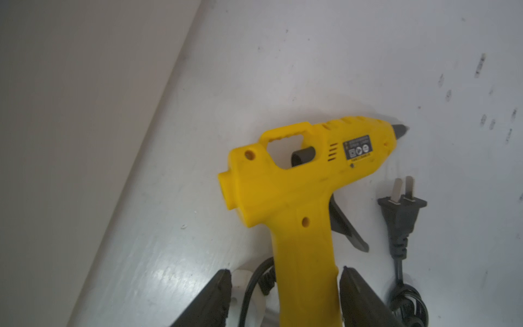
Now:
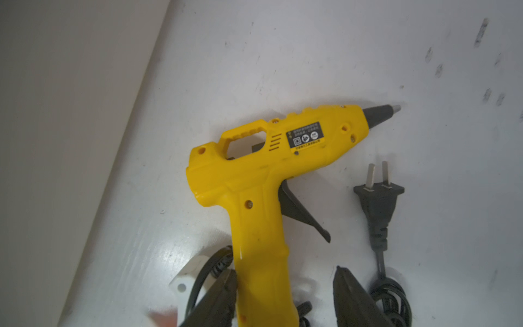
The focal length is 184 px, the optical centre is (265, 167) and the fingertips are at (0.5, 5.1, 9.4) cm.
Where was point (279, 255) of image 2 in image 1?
[331, 274]
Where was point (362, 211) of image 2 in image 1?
[384, 221]
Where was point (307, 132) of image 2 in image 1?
[360, 144]
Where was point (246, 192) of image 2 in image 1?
[303, 207]
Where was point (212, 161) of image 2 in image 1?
[267, 169]
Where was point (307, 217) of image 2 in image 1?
[350, 231]
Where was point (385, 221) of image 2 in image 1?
[407, 232]
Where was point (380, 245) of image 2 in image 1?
[401, 254]
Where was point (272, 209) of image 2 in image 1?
[327, 226]
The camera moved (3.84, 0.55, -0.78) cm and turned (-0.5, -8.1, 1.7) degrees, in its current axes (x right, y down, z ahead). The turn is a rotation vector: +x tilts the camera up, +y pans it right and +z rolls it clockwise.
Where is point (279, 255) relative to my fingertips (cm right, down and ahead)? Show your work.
In image 1: (331, 274)
Lens distortion: small
Without the rotation = (331, 274) rotated by (0.5, 8.1, -1.7) degrees = (365, 276)
Disparity in x = 365 − 279 = 86 px
Pixels from centre = 365 − 265 = 100 px
Depth = (focal length × move right − pixels from centre × move ahead) / disparity = (184 × 3.84 − 100 × (-0.78)) / 86 = (706.56 − (-78)) / 86 = 784.56 / 86 = 9.1 cm
Right of the camera ≈ 0.7 cm
Down from the camera ≈ 4.1 cm
Offset = (right, down, depth) − fingertips = (0.7, 4.1, 9.1) − (0.5, 5.1, 9.4) = (0.2, -1.0, -0.3) cm
Would the fingertips close on that exact spot? maybe
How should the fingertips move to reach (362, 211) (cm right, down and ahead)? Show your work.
In image 1: (384, 221)
Lens distortion: small
Without the rotation = (384, 221) rotated by (0.5, 8.1, -1.7) degrees = (426, 221)
Disparity in x = 426 − 362 = 64 px
Pixels from centre = 426 − 265 = 161 px
Depth = (focal length × move right − pixels from centre × move ahead) / disparity = (184 × 3.84 − 161 × (-0.78)) / 64 = (706.56 − (-125.58)) / 64 = 832.14 / 64 = 13.0 cm
Right of the camera ≈ 6.8 cm
Down from the camera ≈ 2.9 cm
Offset = (right, down, depth) − fingertips = (6.8, 2.9, 13.0) − (0.5, 5.1, 9.4) = (6.3, -2.2, 3.6) cm
Would the fingertips close on that exact spot? no
